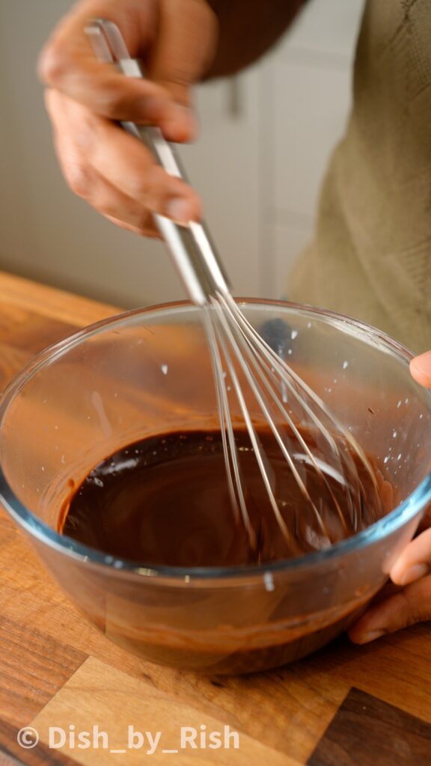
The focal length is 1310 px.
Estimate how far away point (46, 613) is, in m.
0.580
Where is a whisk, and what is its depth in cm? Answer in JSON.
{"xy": [251, 359], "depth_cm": 61.2}
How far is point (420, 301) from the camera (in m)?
0.777
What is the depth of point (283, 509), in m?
0.571
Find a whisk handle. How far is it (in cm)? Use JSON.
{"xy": [175, 234], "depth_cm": 56.2}
